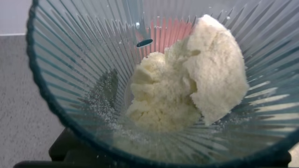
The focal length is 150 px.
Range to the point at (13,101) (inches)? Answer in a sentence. The camera sees the point at (13,101) at a depth of 14.0 in.
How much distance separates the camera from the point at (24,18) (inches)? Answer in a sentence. The range from the camera to the point at (24,18) is 15.4 in.
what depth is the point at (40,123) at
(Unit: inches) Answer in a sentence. The camera is separated from the point at (40,123) by 12.9 in.
